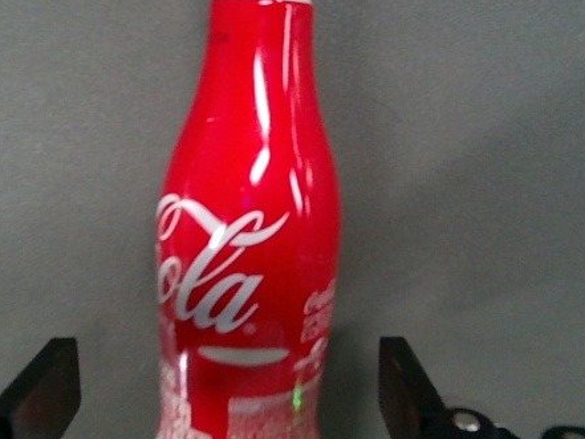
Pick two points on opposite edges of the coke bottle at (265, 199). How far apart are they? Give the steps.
True size ≈ 4.5 cm
Opposite edges: (161, 199), (337, 199)
Size in pixels = 337 - 161 = 176 px
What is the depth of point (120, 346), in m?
0.18
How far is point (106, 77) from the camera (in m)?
0.16
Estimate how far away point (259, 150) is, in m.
0.12
